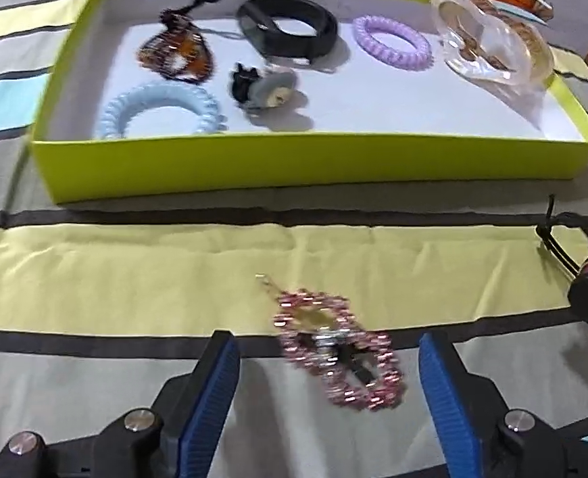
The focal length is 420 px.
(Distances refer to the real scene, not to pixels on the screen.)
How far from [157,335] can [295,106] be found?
123 mm

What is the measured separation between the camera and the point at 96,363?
12.2 centimetres

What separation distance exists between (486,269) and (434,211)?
3.4 centimetres

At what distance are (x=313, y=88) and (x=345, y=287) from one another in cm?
11.0

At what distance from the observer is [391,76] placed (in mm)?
223

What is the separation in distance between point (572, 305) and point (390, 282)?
0.07m

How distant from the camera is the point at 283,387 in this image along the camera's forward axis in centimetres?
12.8

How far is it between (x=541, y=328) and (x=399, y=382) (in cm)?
7.1

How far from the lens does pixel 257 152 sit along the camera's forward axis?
0.476ft

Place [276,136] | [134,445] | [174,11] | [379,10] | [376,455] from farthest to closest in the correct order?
[379,10] → [174,11] → [276,136] → [376,455] → [134,445]

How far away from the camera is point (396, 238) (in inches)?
6.48

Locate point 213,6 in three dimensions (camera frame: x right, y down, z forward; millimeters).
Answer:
(-52, -144, 227)

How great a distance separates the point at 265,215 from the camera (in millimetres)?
162

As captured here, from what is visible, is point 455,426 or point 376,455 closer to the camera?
point 455,426

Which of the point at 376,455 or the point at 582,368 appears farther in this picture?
the point at 582,368

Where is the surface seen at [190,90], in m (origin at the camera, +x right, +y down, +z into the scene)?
(-0.049, -0.068, 0.180)

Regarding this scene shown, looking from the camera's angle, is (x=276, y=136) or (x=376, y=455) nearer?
(x=376, y=455)

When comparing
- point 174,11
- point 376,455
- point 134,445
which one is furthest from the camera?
point 174,11

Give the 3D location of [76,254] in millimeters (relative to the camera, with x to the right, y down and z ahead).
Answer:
(-82, 6, 141)

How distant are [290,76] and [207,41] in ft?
0.25

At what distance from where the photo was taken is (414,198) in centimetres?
17.7

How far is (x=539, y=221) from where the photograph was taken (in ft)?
0.60

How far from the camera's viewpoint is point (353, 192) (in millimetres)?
174
